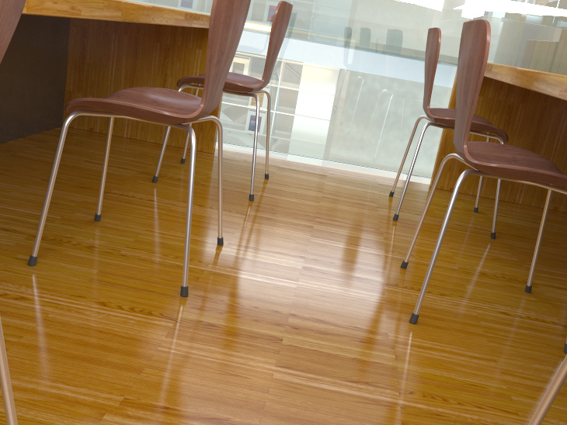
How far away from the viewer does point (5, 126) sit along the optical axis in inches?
106

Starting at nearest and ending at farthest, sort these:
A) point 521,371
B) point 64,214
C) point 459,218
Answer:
1. point 521,371
2. point 64,214
3. point 459,218

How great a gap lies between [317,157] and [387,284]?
1.54 meters

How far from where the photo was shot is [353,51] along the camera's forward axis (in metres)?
3.19

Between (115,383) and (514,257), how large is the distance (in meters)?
1.59

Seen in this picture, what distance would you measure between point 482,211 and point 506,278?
927 millimetres

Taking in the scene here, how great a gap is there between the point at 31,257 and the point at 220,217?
0.53 m

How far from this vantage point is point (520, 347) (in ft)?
5.18

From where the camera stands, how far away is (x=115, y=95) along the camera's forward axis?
1781 millimetres

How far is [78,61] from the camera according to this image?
3166 mm

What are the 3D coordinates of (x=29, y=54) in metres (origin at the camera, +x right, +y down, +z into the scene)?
(-1.03, -0.64, 2.80)

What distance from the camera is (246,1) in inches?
63.1

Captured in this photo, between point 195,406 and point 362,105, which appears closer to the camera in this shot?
point 195,406

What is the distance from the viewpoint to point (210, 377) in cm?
121

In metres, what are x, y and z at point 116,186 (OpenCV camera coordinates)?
(-0.57, -0.09, 2.36)

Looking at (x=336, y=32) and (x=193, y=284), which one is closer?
(x=193, y=284)

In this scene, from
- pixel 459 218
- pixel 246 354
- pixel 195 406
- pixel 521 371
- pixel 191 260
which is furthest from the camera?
pixel 459 218

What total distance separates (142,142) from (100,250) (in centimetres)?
153

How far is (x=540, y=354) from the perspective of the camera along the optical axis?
1562 mm

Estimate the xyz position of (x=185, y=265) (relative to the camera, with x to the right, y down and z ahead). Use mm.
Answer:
(-220, 119, 1534)

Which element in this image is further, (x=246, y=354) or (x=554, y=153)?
(x=554, y=153)

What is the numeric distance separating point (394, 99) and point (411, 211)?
0.73 m

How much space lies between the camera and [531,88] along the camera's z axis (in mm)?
1772
